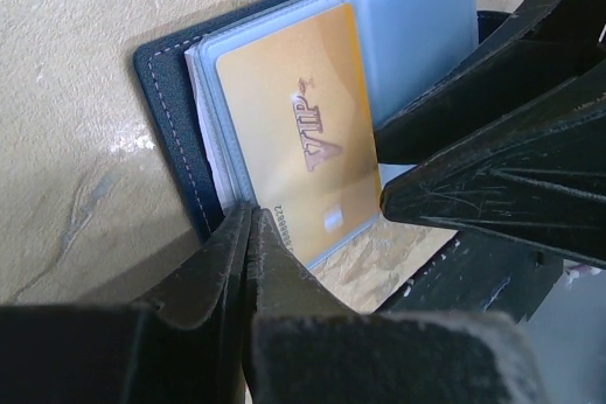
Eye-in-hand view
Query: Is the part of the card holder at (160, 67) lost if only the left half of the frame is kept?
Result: No.
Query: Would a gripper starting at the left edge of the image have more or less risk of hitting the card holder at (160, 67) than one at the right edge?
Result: More.
